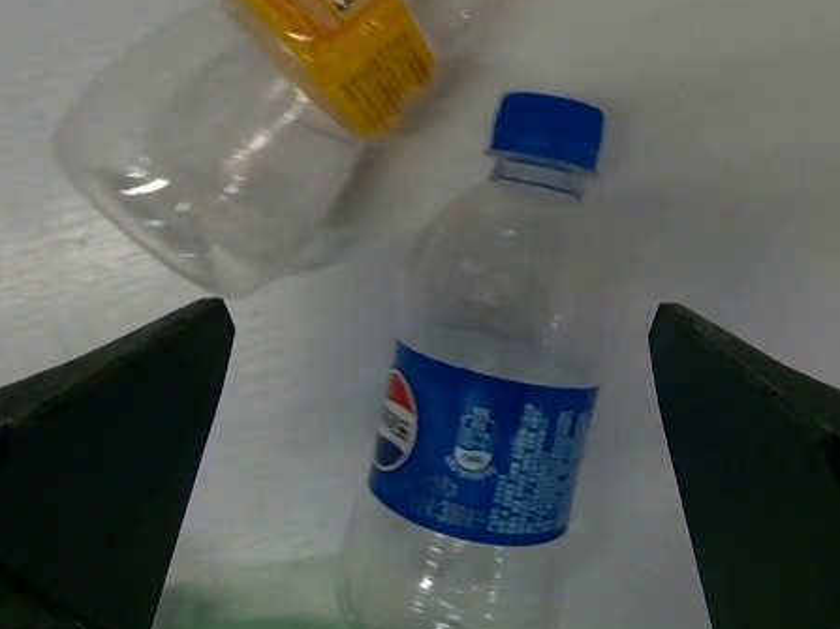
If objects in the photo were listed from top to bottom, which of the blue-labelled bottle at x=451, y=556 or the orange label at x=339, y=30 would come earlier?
the orange label
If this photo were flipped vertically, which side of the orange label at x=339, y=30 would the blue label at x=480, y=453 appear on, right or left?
right
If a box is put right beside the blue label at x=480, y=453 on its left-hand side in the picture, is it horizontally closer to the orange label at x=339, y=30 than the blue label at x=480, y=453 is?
yes
